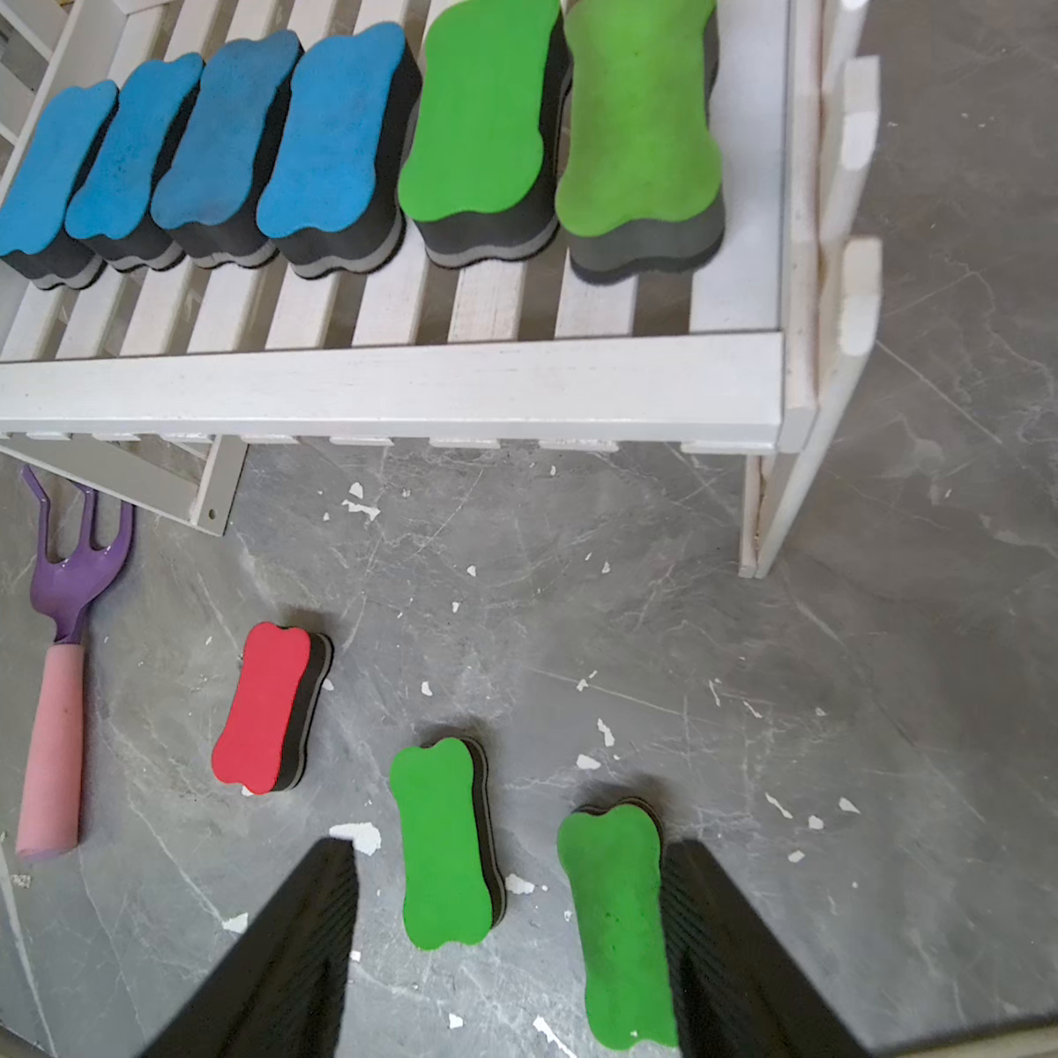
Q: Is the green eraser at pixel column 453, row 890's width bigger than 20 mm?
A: Yes
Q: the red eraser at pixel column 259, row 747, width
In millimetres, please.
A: Somewhere near 38 mm.
